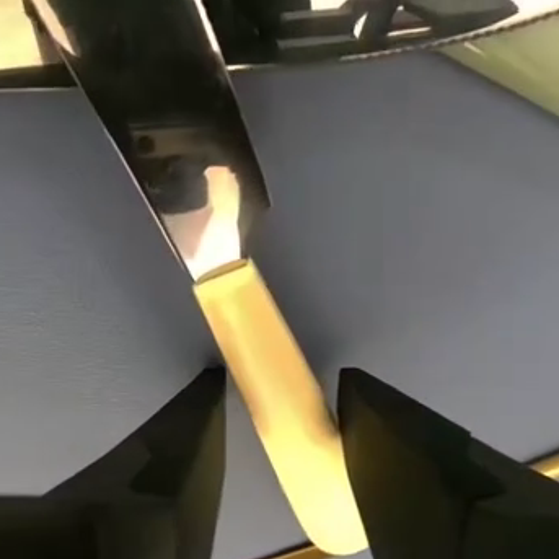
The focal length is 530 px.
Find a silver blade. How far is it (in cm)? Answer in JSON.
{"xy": [137, 46], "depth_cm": 6.3}
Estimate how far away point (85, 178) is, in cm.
7.9
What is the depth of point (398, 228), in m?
0.10
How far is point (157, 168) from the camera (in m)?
0.07
